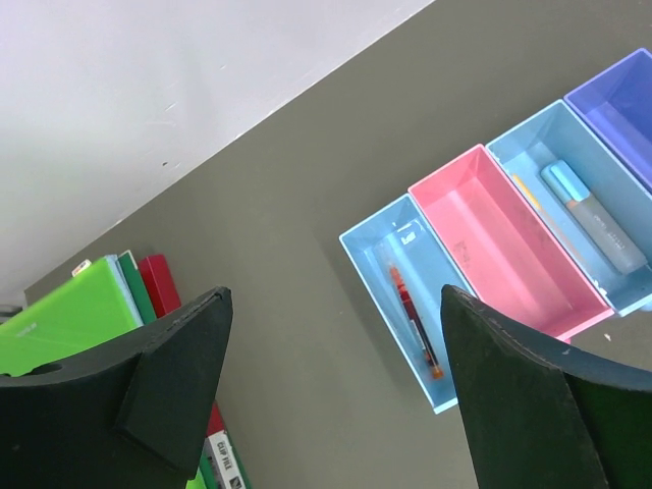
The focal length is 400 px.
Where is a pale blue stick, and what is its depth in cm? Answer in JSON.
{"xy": [596, 229], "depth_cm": 35.4}
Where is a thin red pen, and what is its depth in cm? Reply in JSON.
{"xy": [414, 316], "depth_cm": 38.7}
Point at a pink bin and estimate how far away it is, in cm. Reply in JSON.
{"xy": [499, 245], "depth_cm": 38.4}
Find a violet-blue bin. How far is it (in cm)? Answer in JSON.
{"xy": [621, 102], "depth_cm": 36.8}
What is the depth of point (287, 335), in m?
0.43
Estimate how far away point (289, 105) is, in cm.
49.4
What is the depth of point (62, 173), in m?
0.42
